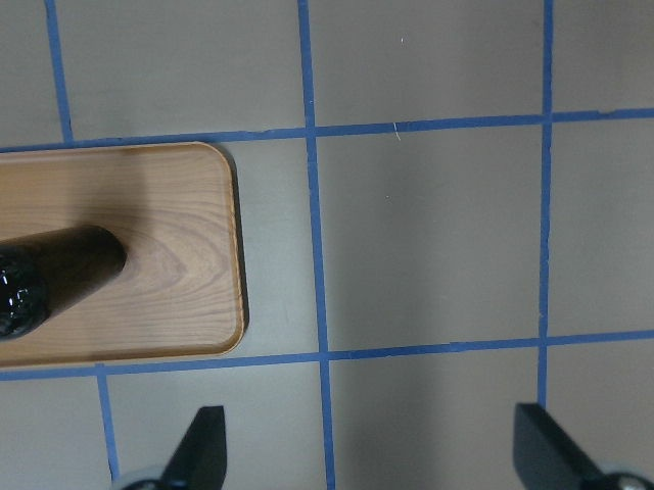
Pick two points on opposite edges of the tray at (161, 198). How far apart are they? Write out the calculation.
Real size ≈ 22.4 cm
Edge pixels: (111, 148), (123, 359)
Size in the image = sqrt((123 - 111)^2 + (359 - 148)^2) = 211 px
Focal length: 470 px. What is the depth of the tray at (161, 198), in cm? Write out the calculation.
Distance = focal length * real size / size in the image = 470 * 22.4 / 211 = 49.9 cm
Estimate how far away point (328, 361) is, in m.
0.519
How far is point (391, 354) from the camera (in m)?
0.519
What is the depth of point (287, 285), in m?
0.503
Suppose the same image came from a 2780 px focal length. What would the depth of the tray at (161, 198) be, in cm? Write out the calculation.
Distance = focal length * real size / size in the image = 2780 * 22.4 / 211 = 295.1 cm
